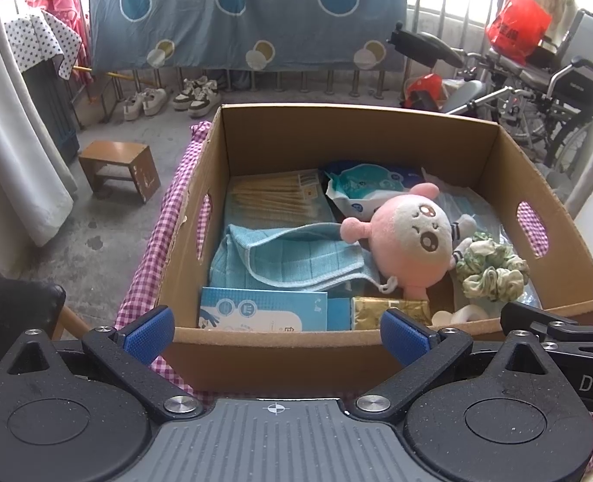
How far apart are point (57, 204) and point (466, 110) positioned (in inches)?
57.76

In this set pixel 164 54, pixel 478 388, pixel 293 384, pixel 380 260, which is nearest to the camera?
pixel 478 388

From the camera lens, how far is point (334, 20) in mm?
1368

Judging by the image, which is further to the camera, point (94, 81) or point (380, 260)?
point (94, 81)

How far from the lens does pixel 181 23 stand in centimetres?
136.4

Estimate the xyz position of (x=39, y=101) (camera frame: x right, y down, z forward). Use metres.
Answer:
(-1.042, -0.569, 0.925)

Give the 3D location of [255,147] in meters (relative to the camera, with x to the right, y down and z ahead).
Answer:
(-0.049, -0.115, 0.387)

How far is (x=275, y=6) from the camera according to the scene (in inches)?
51.80

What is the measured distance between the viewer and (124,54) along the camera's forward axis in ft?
4.762

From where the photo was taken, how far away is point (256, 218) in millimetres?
371

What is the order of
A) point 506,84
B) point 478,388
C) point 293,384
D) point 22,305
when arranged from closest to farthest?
1. point 478,388
2. point 293,384
3. point 22,305
4. point 506,84

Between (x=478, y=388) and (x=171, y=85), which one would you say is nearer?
(x=478, y=388)

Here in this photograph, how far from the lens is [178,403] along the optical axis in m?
0.060

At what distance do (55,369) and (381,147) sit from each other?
1.308ft

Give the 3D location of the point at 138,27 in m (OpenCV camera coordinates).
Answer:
(-0.849, -1.175, 1.346)

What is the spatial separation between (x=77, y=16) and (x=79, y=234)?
144.8 cm

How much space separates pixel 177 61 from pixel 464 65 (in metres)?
1.464

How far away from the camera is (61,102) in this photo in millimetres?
1090

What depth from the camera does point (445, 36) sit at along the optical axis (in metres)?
1.404

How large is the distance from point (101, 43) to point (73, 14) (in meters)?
0.314

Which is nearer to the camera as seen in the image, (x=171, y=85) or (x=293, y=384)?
(x=293, y=384)

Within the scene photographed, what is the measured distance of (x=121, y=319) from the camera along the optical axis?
0.949ft

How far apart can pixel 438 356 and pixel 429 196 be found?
11.30 inches
